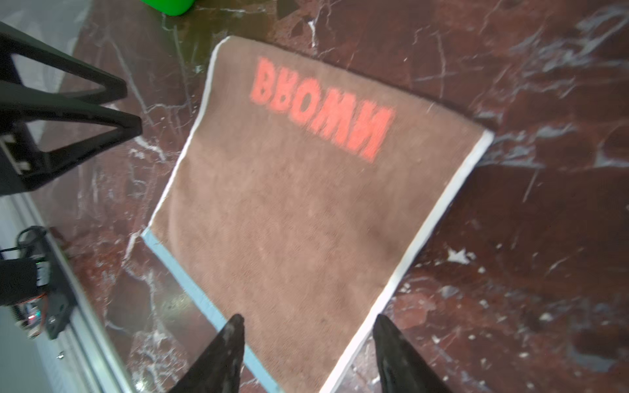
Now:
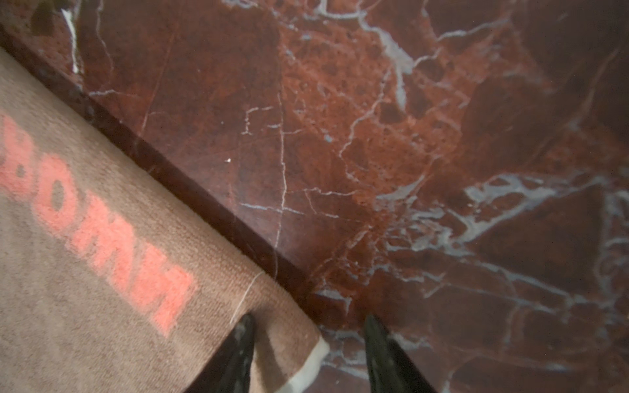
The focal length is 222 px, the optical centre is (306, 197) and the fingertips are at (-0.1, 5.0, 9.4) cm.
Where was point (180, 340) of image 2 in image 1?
[381, 159]
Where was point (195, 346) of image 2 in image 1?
[393, 159]
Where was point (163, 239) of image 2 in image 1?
[375, 94]
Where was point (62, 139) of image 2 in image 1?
[315, 67]
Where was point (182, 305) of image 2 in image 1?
[383, 135]
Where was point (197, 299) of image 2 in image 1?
[394, 126]
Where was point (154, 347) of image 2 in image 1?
[362, 173]
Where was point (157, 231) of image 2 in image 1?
[371, 92]
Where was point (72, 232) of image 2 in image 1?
[312, 119]
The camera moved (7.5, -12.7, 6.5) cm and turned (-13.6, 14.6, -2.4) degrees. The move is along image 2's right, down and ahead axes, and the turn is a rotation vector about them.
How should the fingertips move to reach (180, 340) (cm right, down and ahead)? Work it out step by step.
Same point in image 1: (381, 159)
Lens distortion: small
Corrected for the turn = (381, 159) rotated by (13.6, -14.6, 2.4) degrees = (327, 107)
Shift in y = 107 − 340 = -233 px
Pixels from centre = 107 − 197 = -90 px
Depth = (focal length × move down − pixels from centre × move ahead) / shift = (222 × (-12.7) − (-90) × 6.5) / (-233) = (-2819.4 − (-585)) / (-233) = -2234.4 / (-233) = 9.6 cm
Right of the camera ≈ -5.5 cm
Down from the camera ≈ 5.8 cm
Offset = (right, down, depth) − fingertips = (-5.5, 5.8, 9.6) − (-0.1, 5.0, 9.4) = (-5.4, 0.8, 0.2) cm
Between the fingers? no
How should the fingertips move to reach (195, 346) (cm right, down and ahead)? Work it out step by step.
Same point in image 1: (393, 159)
Lens distortion: small
Corrected for the turn = (393, 159) rotated by (13.6, -14.6, 2.4) degrees = (338, 108)
Shift in y = 108 − 346 = -238 px
Pixels from centre = 108 − 197 = -89 px
Depth = (focal length × move down − pixels from centre × move ahead) / shift = (222 × (-12.7) − (-89) × 6.5) / (-238) = (-2819.4 − (-578.5)) / (-238) = -2240.9 / (-238) = 9.4 cm
Right of the camera ≈ -4.7 cm
Down from the camera ≈ 5.9 cm
Offset = (right, down, depth) − fingertips = (-4.7, 5.9, 9.4) − (-0.1, 5.0, 9.4) = (-4.6, 0.9, 0.0) cm
Between the fingers? maybe
